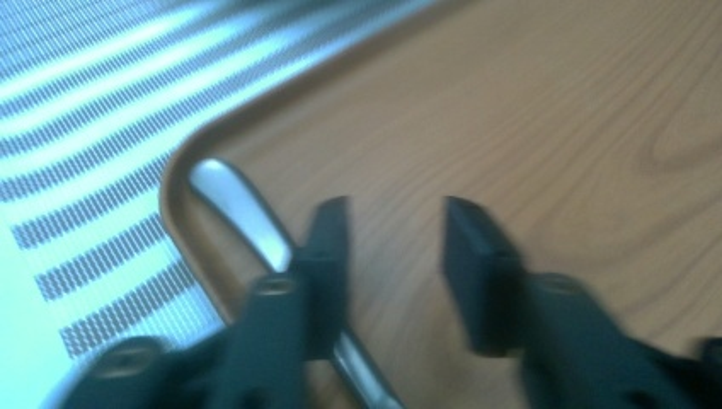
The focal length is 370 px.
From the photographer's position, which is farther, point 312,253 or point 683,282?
point 683,282

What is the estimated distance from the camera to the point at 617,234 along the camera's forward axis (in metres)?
0.143

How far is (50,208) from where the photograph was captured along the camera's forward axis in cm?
13.9

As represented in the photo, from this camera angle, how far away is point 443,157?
0.155m

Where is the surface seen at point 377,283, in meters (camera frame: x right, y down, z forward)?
(0.006, 0.028, 0.130)

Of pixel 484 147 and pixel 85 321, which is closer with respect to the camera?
pixel 85 321

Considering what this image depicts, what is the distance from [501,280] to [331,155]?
93 mm

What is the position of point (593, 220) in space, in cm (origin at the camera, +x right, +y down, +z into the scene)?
(9.2, 0.6, 14.5)

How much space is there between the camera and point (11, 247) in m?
0.131

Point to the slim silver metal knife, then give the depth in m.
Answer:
(247, 218), 0.135 m

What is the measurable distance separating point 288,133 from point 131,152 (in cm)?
6.5

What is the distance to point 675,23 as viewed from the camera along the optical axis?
0.202 m

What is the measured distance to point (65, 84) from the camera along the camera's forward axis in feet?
0.546

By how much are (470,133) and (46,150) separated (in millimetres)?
177

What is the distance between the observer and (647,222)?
0.146 metres

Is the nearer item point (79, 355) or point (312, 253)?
point (312, 253)

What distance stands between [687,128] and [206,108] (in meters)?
0.219

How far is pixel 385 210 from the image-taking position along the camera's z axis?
14.3 cm
